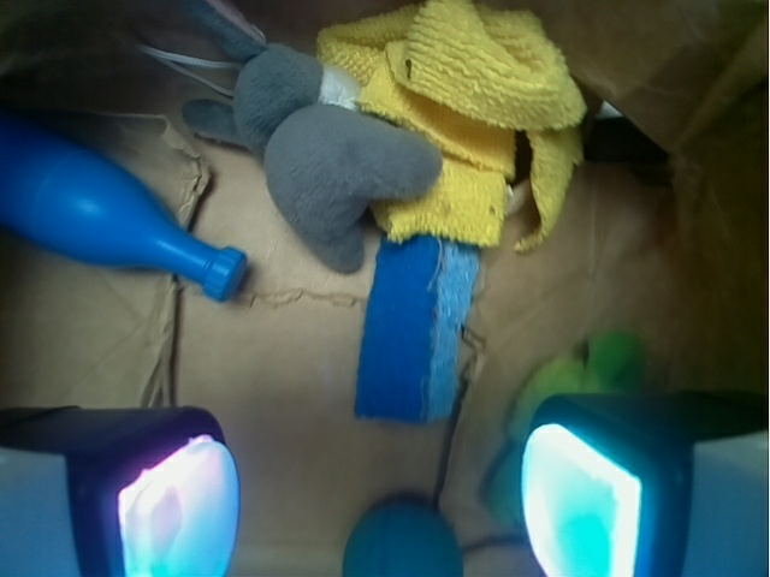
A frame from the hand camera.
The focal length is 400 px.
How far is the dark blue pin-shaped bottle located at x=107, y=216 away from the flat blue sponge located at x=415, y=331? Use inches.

Close to 3.8 inches.

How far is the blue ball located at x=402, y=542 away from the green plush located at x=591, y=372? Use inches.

Close to 3.3 inches.

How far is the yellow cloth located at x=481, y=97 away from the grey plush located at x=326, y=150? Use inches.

Close to 1.6 inches.

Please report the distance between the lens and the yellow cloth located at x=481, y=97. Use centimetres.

I'd estimate 9.5 centimetres.

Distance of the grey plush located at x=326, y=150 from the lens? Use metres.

Maybe 0.098 metres.

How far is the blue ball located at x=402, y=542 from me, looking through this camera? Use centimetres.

Close to 11.9 centimetres.

